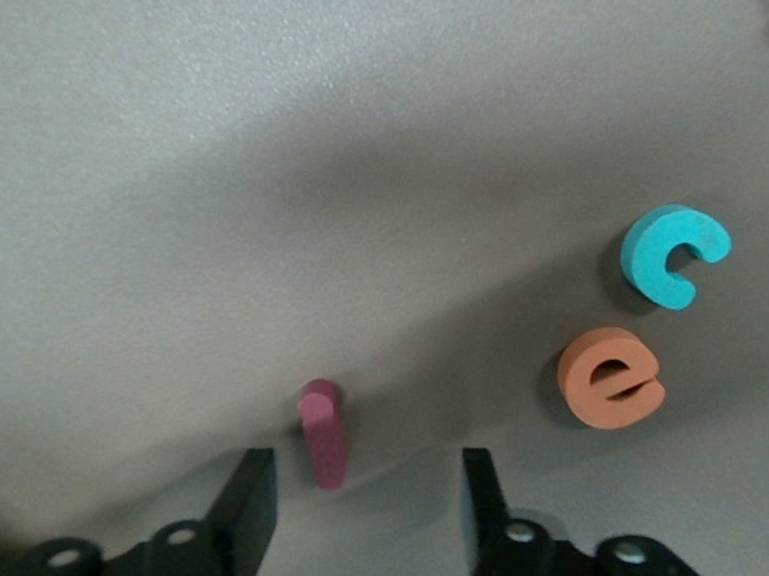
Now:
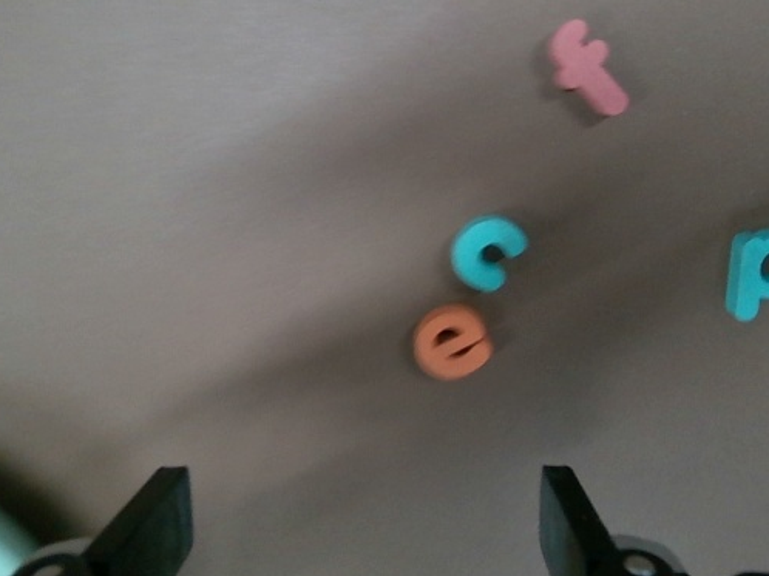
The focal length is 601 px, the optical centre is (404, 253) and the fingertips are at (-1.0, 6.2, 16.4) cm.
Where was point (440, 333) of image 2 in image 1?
[599, 366]
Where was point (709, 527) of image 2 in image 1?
out of view
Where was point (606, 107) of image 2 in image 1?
out of view
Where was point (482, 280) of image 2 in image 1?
[667, 294]
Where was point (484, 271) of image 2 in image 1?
[669, 281]
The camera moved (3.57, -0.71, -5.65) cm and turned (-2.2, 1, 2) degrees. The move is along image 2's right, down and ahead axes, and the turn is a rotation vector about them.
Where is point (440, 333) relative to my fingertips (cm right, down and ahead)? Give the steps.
In image 1: (599, 366)
Lens distortion: small
Without the rotation = (599, 366) rotated by (2.2, -1, -2) degrees = (590, 335)
Shift in x = 590 - 440 = 150 px
Pixels from centre = 590 - 404 = 186 px
Depth = (focal length * move right - pixels from centre * move ahead) / shift = (601 * 3.57 - 186 * (-5.65)) / 150 = (2145.57 - (-1050.9)) / 150 = 3196.47 / 150 = 21.3 cm
Right of the camera = (x - centre x) * depth / focal length = (440 - 404) * 21.3 / 601 = 1.3 cm
Down from the camera = (y - centre y) * depth / focal length = (333 - 253) * 21.3 / 601 = 2.8 cm
Offset = (right, down, depth) - fingertips = (1.3, 2.8, 21.3) - (-1.0, 6.2, 16.4) = (2.3, -3.4, 4.9) cm
Is that point where the fingertips would close? no
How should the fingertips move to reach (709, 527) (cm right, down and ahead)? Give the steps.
In image 1: out of view, so can't triangulate
Estimated depth: about 24.5 cm
Right of the camera: about 12.6 cm
Down from the camera: about 11.3 cm
Offset = (right, down, depth) - fingertips = (12.6, 11.3, 24.5) - (-1.0, 6.2, 16.4) = (13.6, 5.1, 8.1) cm
Is that point where the fingertips would close? no
